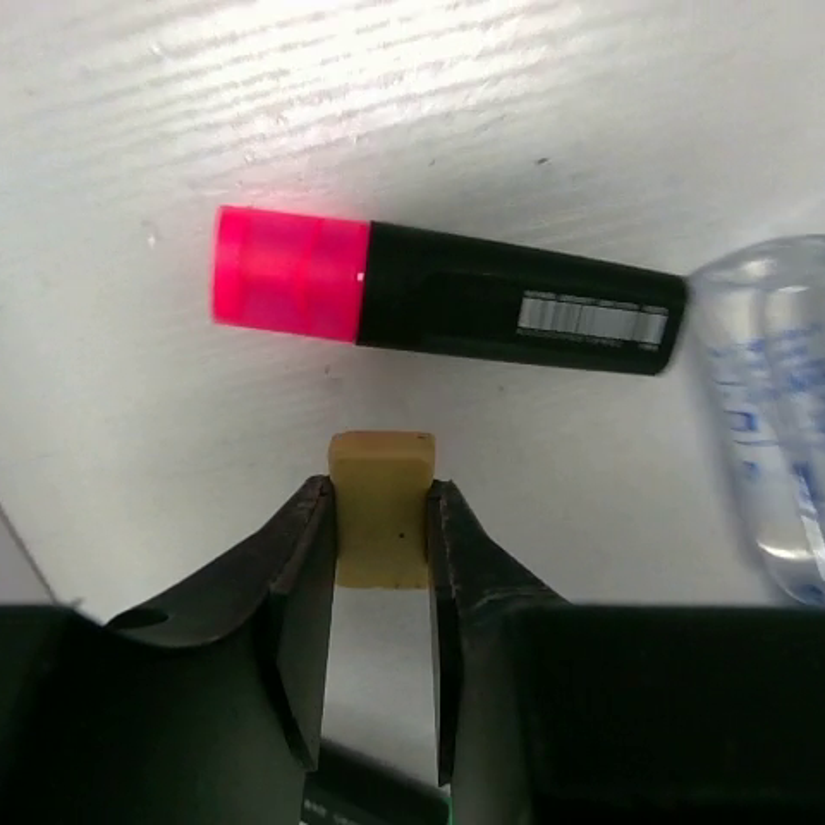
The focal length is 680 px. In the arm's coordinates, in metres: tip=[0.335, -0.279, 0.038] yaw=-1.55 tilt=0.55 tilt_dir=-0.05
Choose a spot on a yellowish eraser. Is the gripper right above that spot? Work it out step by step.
Yellowish eraser: at (380, 471)
Where the gripper would land: (383, 495)
Offset right in the image ≈ -0.001 m
Offset up in the image ≈ 0.009 m
Image right, in the arm's axes = (cos(yaw), sin(yaw)) = (cos(-1.55), sin(-1.55)) = (0.021, -1.000)
Image up, in the arm's axes = (-sin(yaw), cos(yaw)) = (1.000, 0.021)
Move = offset right · image right + offset up · image up = -0.001 · (0.021, -1.000) + 0.009 · (1.000, 0.021) = (0.009, 0.001) m
New position = tip + move = (0.335, -0.279) + (0.009, 0.001) = (0.344, -0.278) m
Distance to move = √(0.009² + 0.001²) = 0.009 m
Lined up (within 0.02 m)? 0.009 < 0.02, so yes
